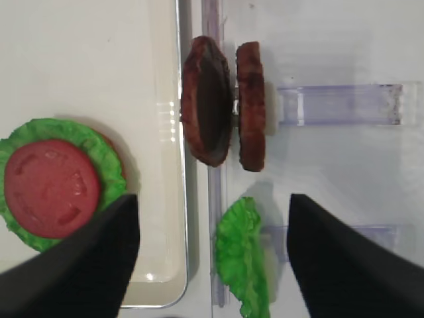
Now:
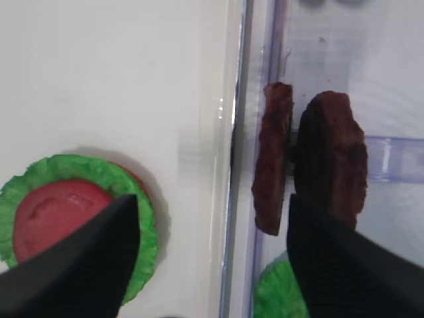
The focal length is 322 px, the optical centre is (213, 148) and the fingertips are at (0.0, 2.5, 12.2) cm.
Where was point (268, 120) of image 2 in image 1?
[187, 64]
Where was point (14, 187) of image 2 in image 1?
[2, 149]
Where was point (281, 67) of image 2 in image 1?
[219, 32]
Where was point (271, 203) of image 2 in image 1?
[192, 127]
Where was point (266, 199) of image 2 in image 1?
[188, 124]
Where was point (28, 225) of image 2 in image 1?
[16, 179]
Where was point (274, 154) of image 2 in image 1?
[190, 86]
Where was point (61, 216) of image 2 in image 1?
[42, 170]
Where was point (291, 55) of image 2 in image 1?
[227, 21]
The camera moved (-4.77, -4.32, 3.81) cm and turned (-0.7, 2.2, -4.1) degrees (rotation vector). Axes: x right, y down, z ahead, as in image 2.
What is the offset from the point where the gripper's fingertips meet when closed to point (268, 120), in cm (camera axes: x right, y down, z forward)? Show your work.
Same point in image 1: (187, 64)
Lens distortion: small
Corrected for the turn = (187, 64) rotated by (0.7, -2.2, 4.1) degrees = (181, 57)
Disparity in x = 181 − 268 = -87 px
Pixels from centre = 181 − 213 = -32 px
Depth = (focal length × move right − pixels from centre × move ahead) / disparity = (322 × (-4.77) − (-32) × 3.81) / (-87) = (-1535.94 − (-121.92)) / (-87) = -1414.02 / (-87) = 16.3 cm
Right of the camera = (x − centre x) × depth / focal length = (268 − 213) × 16.3 / 322 = 2.8 cm
Down from the camera = (y − centre y) × depth / focal length = (120 − 148) × 16.3 / 322 = -1.4 cm
Offset = (right, down, depth) − fingertips = (2.8, -1.4, 16.3) − (0.0, 2.5, 12.2) = (2.8, -3.9, 4.1) cm
Between the fingers? no
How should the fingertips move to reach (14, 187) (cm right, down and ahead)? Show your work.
Same point in image 1: (2, 149)
Lens distortion: small
Corrected for the turn = (2, 149) rotated by (0.7, -2.2, 4.1) degrees = (-16, 129)
Disparity in y = 129 − 187 = -58 px
Pixels from centre = 129 − 148 = -19 px
Depth = (focal length × move down − pixels from centre × move ahead) / disparity = (322 × (-4.32) − (-19) × 3.81) / (-58) = (-1391.04 − (-72.39)) / (-58) = -1318.65 / (-58) = 22.7 cm
Right of the camera = (x − centre x) × depth / focal length = (14 − 213) × 22.7 / 322 = -14.0 cm
Down from the camera = (y − centre y) × depth / focal length = (187 − 148) × 22.7 / 322 = 2.7 cm
Offset = (right, down, depth) − fingertips = (-14.0, 2.7, 22.7) − (0.0, 2.5, 12.2) = (-14.0, 0.2, 10.5) cm
Between the fingers? no
